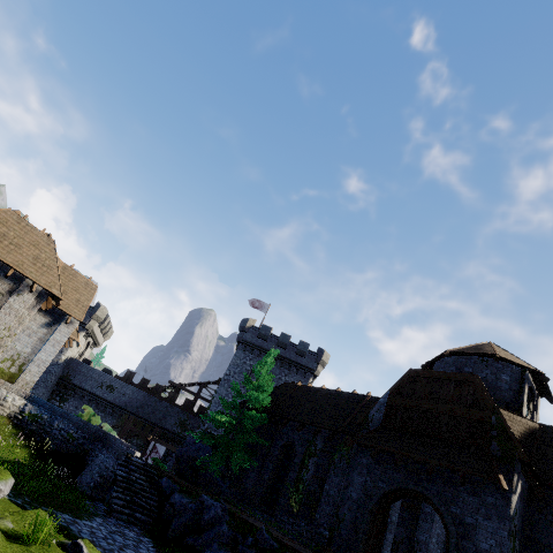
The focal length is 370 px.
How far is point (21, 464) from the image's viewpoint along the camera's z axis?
15857 millimetres

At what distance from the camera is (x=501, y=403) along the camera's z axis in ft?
59.3

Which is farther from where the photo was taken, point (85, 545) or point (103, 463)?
point (103, 463)

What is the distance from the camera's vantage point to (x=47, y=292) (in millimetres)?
21565

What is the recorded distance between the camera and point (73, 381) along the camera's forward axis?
42.0 meters

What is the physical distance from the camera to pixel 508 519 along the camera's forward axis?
40.0 feet

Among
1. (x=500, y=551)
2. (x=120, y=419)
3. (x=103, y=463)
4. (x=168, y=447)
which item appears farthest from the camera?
(x=120, y=419)

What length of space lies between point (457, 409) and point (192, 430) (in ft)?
111

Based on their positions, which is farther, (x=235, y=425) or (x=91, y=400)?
(x=91, y=400)

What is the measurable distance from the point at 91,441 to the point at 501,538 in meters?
19.4

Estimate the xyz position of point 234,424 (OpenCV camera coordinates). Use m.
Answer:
(-2.75, 9.74, 23.39)

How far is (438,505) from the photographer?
13.4 meters

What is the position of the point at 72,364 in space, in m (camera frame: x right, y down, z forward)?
(-24.45, 10.72, 42.91)

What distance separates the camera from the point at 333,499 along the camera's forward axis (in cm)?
1885

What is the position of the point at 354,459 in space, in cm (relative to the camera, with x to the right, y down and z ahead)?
(359, 853, 1666)

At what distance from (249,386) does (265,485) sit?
6.04m

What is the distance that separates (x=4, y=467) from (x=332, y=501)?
595 inches

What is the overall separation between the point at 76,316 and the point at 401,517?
24.5m

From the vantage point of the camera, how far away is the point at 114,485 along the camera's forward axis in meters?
16.2

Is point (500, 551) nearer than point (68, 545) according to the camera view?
No

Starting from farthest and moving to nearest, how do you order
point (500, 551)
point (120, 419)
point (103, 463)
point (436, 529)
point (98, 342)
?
1. point (98, 342)
2. point (120, 419)
3. point (436, 529)
4. point (103, 463)
5. point (500, 551)

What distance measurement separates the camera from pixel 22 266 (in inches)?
810

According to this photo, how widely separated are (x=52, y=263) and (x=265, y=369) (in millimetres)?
14940
